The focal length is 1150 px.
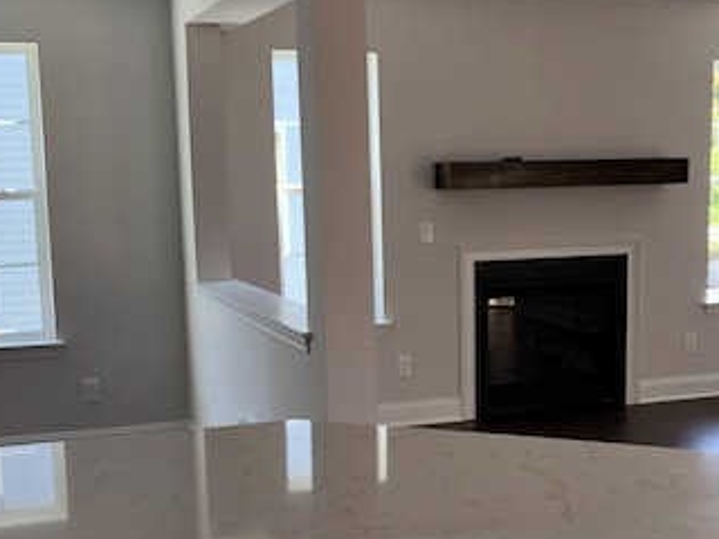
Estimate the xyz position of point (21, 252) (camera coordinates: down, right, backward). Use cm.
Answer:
(-8, -169, -593)

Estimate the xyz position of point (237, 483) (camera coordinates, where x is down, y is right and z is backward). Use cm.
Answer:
(38, -22, -206)

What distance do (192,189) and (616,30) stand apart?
8.55ft

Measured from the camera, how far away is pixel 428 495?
76.1 inches

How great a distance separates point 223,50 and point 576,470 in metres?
4.11

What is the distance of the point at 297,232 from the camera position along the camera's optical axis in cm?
622

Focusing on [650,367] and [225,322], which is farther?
[650,367]

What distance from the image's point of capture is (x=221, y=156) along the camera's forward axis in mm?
5703

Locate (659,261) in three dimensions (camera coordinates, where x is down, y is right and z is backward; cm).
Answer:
(-5, 178, -678)

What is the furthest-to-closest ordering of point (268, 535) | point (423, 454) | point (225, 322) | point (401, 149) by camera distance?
point (401, 149) > point (225, 322) > point (423, 454) > point (268, 535)

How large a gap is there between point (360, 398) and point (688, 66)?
153 inches

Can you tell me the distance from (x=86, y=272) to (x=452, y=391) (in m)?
2.06

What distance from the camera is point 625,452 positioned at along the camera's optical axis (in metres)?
2.18

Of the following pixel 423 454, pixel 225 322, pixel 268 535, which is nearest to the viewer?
pixel 268 535

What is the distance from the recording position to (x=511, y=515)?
71.1 inches

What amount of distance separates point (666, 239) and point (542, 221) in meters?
0.84

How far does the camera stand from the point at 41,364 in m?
5.92

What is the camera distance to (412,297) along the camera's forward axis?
20.6 ft

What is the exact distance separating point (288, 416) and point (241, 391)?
779 millimetres

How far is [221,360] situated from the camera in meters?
5.33

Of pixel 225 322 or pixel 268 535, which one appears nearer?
pixel 268 535

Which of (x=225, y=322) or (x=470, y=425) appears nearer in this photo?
(x=225, y=322)

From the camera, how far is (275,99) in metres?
6.04
